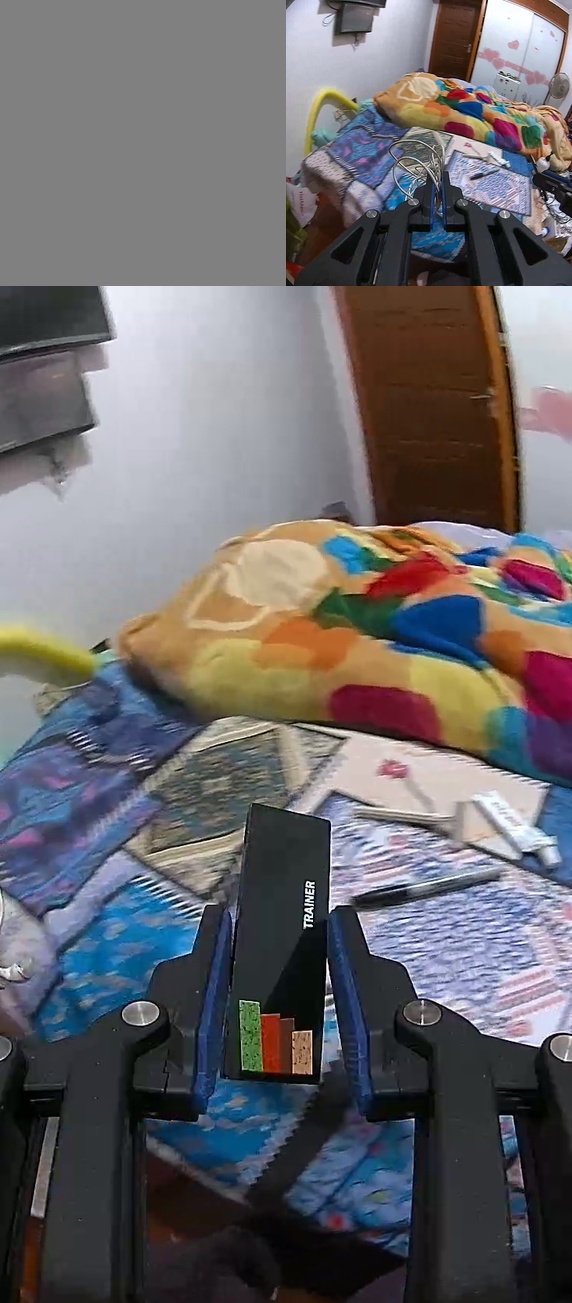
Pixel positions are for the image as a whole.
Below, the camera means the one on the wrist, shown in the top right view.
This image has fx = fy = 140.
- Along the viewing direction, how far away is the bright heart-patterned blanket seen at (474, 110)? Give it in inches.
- roughly 25.6 inches
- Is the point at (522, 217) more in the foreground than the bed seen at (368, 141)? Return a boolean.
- true
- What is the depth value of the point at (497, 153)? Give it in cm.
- roughly 50.2 centimeters
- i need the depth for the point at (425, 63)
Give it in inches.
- roughly 102.0 inches
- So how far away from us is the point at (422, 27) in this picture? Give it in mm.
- roughly 1824 millimeters
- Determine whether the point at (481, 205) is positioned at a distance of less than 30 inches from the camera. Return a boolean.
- true
